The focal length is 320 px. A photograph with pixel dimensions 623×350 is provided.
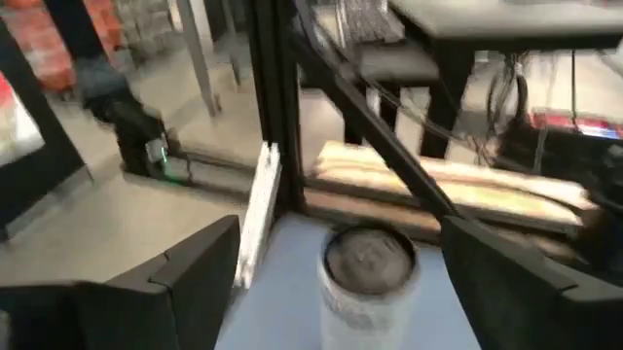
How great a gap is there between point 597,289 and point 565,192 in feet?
1.379

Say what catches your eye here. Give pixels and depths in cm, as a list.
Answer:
- can (369, 277): 16.4 cm

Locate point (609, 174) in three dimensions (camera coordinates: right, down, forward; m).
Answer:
(0.296, -0.003, 0.314)

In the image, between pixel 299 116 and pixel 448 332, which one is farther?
pixel 299 116

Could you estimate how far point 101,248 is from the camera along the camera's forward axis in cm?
135.5

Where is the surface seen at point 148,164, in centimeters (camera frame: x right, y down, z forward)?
(-25.1, -1.9, 47.3)

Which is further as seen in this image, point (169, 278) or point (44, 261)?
point (44, 261)

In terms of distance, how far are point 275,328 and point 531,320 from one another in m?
0.265

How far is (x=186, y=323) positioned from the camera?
0.070 metres

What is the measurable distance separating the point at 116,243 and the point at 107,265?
0.117 m

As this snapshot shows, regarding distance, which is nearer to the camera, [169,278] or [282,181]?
[169,278]

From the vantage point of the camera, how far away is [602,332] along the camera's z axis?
0.054m

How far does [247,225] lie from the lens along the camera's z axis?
1.122 ft

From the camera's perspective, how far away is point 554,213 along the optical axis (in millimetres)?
371

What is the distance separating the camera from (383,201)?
407 mm

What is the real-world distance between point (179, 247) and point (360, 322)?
12.4cm

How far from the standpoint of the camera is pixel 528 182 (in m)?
0.412

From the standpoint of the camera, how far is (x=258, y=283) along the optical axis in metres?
0.331
